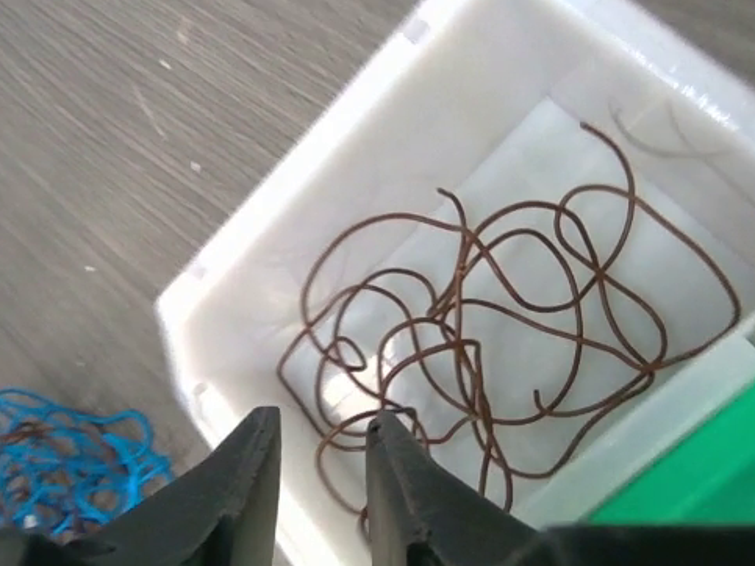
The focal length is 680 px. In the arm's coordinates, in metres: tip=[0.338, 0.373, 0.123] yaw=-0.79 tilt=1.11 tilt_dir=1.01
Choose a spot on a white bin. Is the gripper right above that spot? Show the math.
White bin: at (527, 55)
Spot straight below the gripper: (442, 440)
Gap right in the picture ≈ 0.043 m
Gap up in the picture ≈ 0.111 m
Picture right, in the arm's axes = (cos(yaw), sin(yaw)) = (cos(-0.79), sin(-0.79)) = (0.704, -0.710)
Picture up, in the arm's axes = (-sin(yaw), cos(yaw)) = (0.710, 0.704)
Move = gap right * picture right + gap up * picture up = 0.043 * (0.704, -0.710) + 0.111 * (0.710, 0.704) = (0.109, 0.048) m
New position = tip + move = (0.338, 0.373) + (0.109, 0.048) = (0.447, 0.421) m
Length of the move = sqrt(0.109^2 + 0.048^2) = 0.119 m
Lined up (within 0.02 m)? 0.119 >= 0.02, so no
